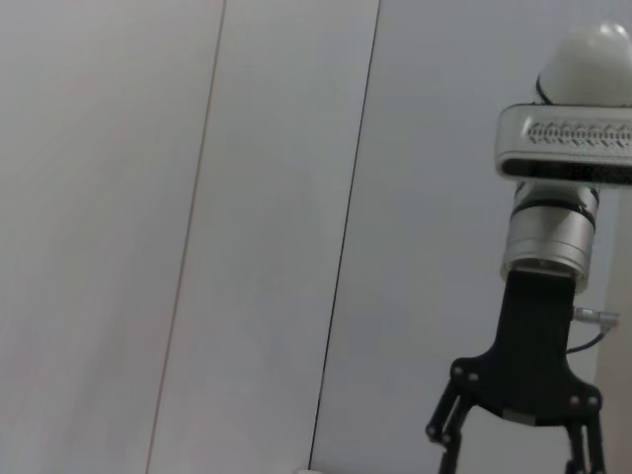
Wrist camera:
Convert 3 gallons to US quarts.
12 quarts

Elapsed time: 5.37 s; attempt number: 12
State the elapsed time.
5.37 s

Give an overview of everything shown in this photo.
A robot arm with a black two-fingered gripper hangs down on the right side of the view, with a silver, bar-shaped device mounted above the gripper. Behind it is a plain, pale grey surface split into tall panels by thin seams.

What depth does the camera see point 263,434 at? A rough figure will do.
785 millimetres

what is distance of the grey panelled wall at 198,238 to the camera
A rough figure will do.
612 millimetres

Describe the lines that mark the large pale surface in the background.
Thin, dark, slightly slanted lines run up it, dividing it into tall panels.

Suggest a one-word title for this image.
Gripper

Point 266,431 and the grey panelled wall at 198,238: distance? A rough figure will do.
315 millimetres

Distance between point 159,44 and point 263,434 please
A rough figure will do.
501 millimetres

